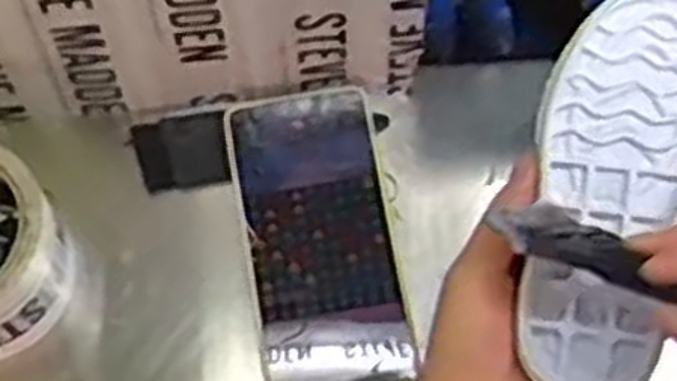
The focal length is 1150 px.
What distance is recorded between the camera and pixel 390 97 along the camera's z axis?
647mm

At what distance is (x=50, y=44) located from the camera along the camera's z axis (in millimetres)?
596

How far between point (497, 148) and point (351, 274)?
0.438ft

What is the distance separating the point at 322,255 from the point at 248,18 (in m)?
0.127

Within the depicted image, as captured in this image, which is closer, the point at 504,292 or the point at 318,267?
the point at 504,292

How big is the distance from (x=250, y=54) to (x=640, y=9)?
21.5 centimetres

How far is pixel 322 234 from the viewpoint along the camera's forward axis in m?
0.604

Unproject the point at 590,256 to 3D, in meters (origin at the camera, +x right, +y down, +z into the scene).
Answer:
(0.096, 0.025, 0.440)

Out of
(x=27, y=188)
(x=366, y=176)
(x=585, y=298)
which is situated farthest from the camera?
(x=366, y=176)

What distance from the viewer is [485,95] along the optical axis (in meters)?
0.662

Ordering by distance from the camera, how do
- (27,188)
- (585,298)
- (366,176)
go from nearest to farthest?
1. (585,298)
2. (27,188)
3. (366,176)

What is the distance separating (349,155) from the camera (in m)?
0.618

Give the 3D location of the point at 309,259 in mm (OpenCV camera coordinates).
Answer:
(-15, 36, 600)

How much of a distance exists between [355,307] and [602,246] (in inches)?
7.27

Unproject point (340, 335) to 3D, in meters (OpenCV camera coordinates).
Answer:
(0.001, 0.074, 0.588)

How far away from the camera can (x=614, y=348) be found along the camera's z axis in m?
0.474

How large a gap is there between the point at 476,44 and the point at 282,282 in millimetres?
212

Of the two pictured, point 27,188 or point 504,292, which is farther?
point 27,188

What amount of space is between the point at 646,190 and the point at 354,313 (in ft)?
0.572

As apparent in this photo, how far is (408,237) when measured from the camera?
30.68 inches

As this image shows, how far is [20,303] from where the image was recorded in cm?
56.1

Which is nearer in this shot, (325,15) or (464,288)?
(464,288)

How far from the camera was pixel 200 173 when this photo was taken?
0.626m
